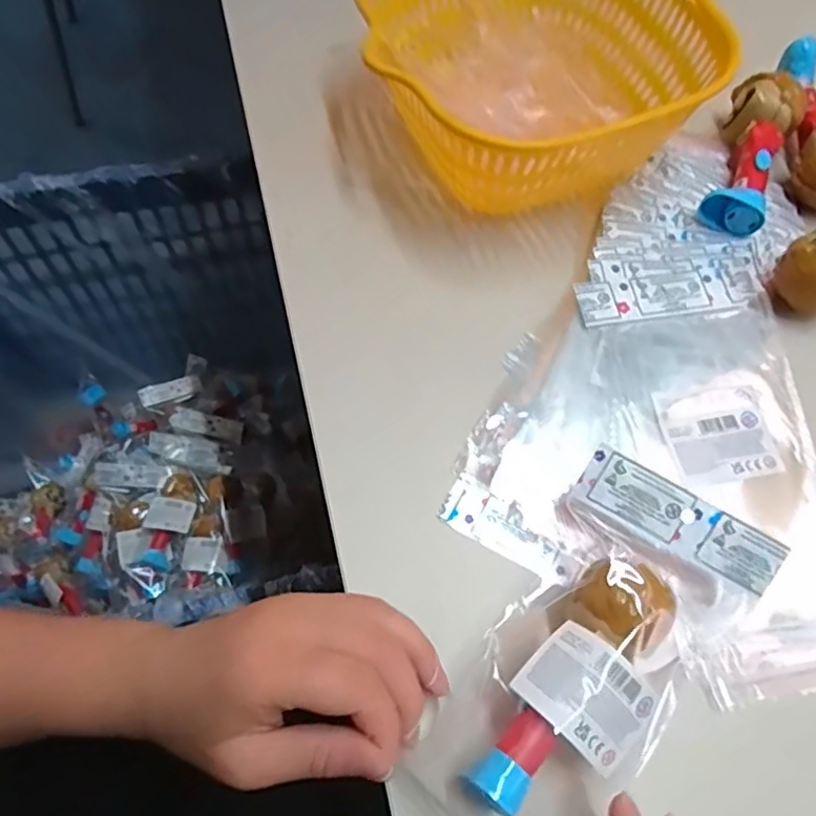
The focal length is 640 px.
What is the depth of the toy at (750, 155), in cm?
40.5
